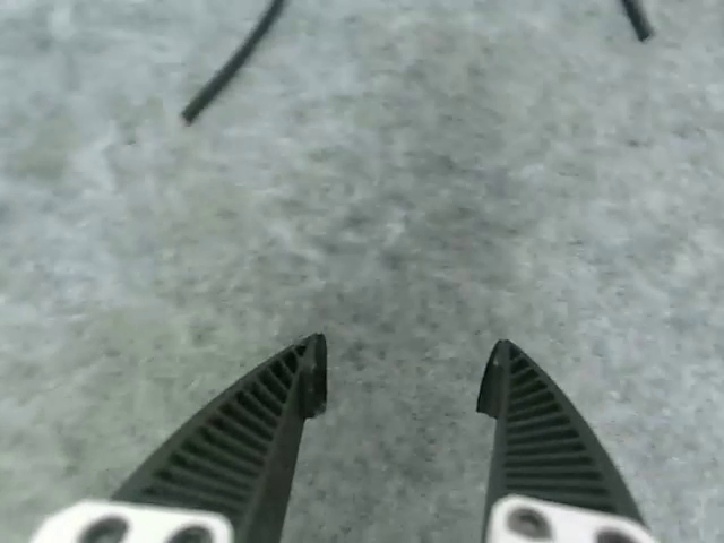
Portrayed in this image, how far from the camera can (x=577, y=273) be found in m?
0.162

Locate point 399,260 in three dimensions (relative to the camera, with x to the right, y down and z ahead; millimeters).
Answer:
(8, -3, 154)

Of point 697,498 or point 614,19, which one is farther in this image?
point 614,19

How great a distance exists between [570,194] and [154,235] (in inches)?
5.05

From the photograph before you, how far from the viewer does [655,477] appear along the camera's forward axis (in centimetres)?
15.4

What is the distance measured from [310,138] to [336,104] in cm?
1.4

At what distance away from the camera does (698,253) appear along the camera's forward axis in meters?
0.169

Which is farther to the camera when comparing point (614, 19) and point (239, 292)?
point (614, 19)

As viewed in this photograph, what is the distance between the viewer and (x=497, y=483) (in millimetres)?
84

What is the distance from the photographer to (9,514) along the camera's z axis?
0.126 meters

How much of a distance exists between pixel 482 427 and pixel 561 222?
0.069 meters

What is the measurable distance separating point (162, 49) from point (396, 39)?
72 millimetres

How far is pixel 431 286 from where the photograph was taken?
154 millimetres

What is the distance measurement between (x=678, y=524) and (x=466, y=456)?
6.9cm

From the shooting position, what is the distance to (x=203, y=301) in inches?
5.60

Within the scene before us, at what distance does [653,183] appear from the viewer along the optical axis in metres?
0.171

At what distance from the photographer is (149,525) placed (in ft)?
0.230

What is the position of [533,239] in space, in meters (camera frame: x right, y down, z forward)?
(0.051, -0.010, 0.161)

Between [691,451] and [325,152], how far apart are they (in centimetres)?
14.5

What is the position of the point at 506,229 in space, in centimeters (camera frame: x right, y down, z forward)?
(4.2, -1.4, 16.1)
